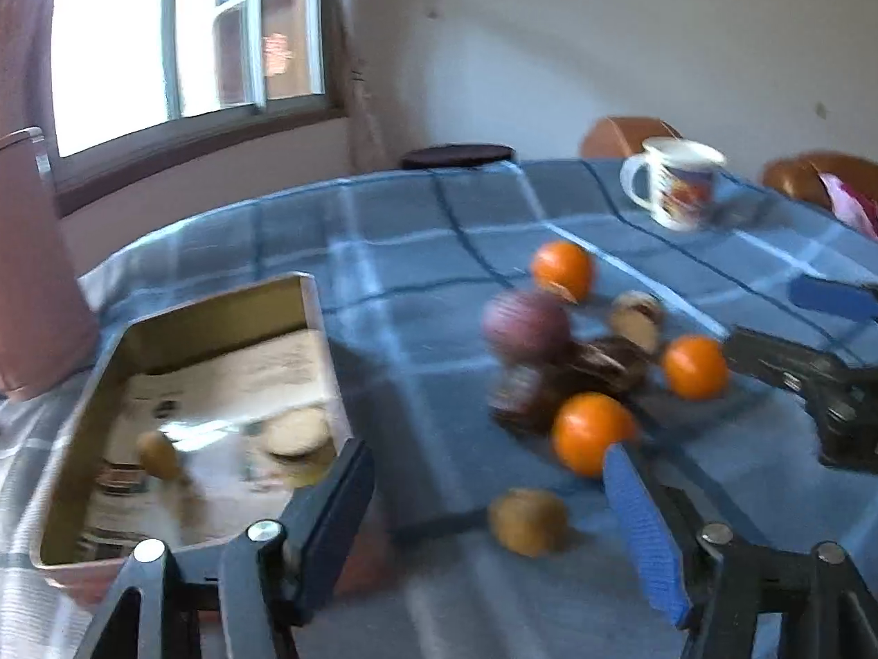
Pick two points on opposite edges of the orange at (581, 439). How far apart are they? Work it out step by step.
Real span ≈ 3.6 cm
Opposite edges: (561, 463), (617, 401)
Span in the image = √((617 − 561)² + (463 − 401)²) = 84 px
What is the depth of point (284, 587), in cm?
6.1
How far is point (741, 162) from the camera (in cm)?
219.8
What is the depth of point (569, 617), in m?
0.124
